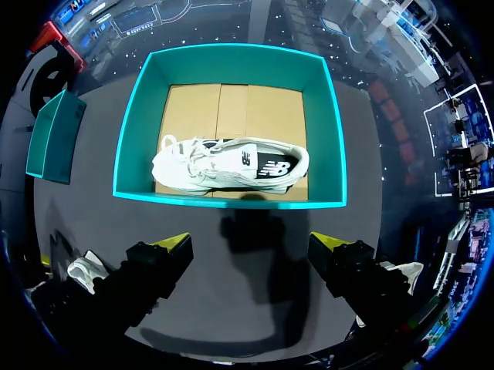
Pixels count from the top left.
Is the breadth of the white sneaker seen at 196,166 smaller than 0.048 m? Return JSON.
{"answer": false}

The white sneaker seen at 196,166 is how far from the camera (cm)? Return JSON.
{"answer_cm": 25.5}

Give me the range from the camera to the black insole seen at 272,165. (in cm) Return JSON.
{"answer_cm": 30.6}

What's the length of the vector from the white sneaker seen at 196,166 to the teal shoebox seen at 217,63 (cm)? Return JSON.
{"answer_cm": 23.3}

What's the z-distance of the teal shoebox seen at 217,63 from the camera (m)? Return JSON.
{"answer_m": 0.288}

